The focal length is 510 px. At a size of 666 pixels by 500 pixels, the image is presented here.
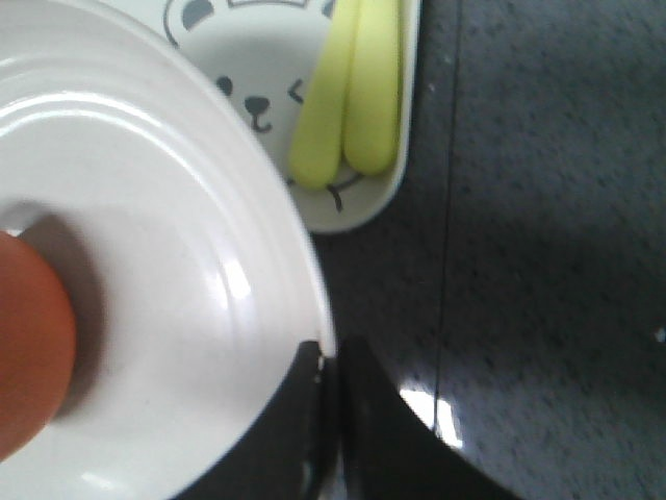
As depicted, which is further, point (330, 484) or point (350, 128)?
point (350, 128)

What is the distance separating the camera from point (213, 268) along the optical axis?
0.486ft

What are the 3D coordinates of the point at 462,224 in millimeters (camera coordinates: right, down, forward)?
(54, -5, 210)

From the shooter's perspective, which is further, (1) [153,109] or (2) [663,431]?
(2) [663,431]

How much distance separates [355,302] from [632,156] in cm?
12.1

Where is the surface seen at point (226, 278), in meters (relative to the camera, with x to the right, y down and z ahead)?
(-0.030, 0.012, 0.147)

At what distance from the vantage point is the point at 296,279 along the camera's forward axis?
0.136m

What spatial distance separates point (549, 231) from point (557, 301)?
0.089 ft

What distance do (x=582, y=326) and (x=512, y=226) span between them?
0.046m

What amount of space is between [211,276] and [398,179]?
0.088 meters

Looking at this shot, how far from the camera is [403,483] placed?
63 millimetres

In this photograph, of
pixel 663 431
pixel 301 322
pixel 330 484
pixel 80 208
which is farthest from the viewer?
pixel 663 431

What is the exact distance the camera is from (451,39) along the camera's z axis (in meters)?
0.216

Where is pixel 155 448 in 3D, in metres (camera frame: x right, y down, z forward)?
(-0.053, 0.064, 0.156)

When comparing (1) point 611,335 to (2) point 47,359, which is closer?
(2) point 47,359

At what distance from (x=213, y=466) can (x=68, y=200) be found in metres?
0.117

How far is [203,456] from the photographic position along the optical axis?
15.2 cm

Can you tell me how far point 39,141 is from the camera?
157mm

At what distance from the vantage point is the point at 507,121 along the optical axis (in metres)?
0.209

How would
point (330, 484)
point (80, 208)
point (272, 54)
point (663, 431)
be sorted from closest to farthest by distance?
point (330, 484), point (80, 208), point (663, 431), point (272, 54)

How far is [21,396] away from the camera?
0.136m

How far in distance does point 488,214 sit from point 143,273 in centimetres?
13.3

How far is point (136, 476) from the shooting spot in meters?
0.157
